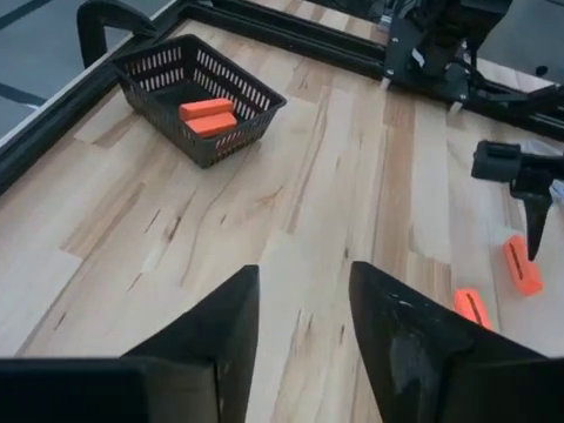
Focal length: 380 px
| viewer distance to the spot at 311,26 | 0.59 metres |
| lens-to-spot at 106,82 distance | 0.42 metres |
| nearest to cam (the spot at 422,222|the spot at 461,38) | The spot at 422,222 |
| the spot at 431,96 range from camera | 0.55 metres |
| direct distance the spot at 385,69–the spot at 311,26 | 0.14 metres |
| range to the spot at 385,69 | 0.54 metres |
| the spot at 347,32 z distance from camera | 0.63 metres |
